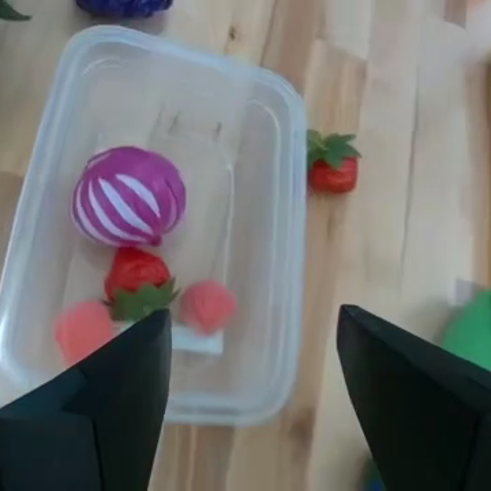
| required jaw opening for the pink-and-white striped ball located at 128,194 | 5.0 centimetres |
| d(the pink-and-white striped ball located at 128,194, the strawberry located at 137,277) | 3.8 centimetres |
